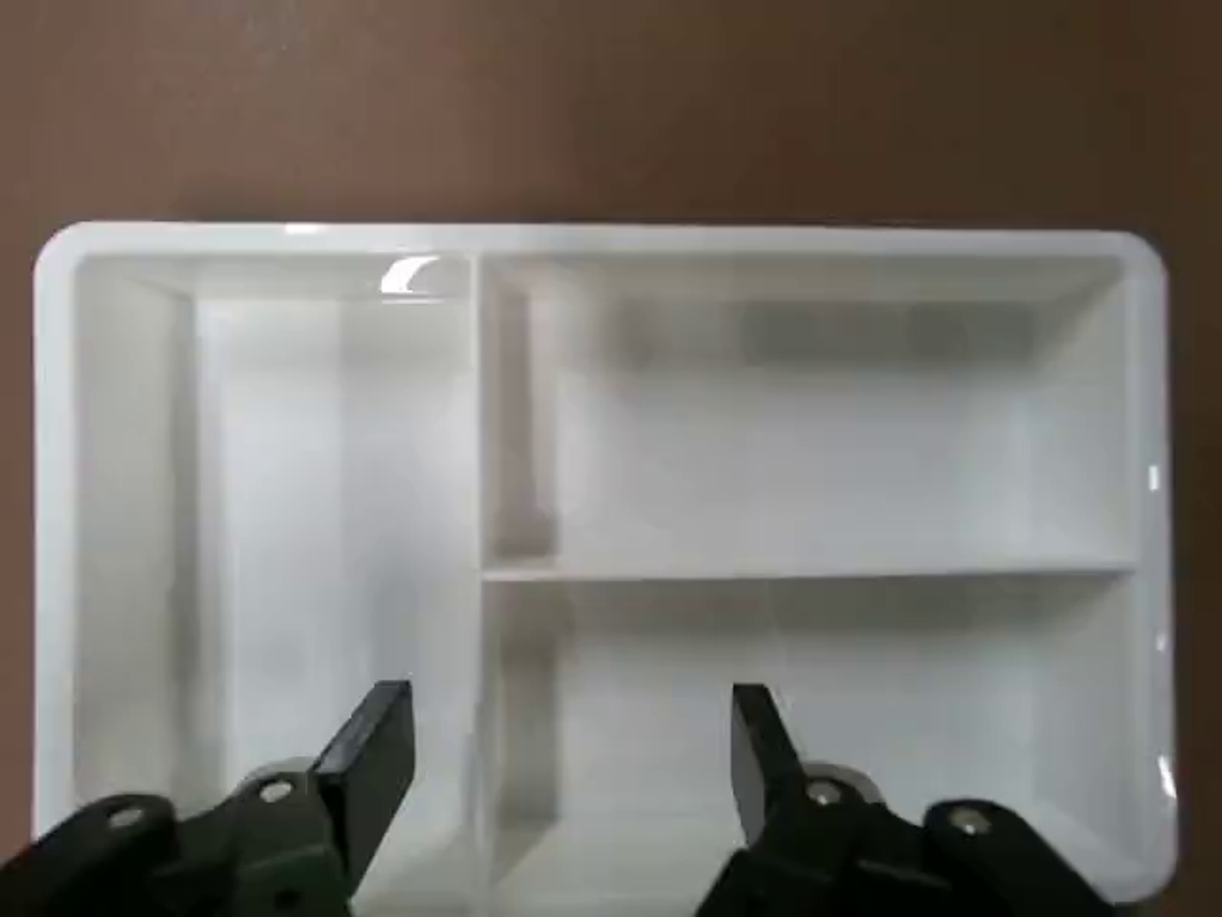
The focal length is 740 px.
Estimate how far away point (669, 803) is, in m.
0.184
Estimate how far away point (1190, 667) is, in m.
0.193
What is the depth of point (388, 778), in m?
0.132
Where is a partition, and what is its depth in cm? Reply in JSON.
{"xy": [764, 440], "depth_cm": 18.7}
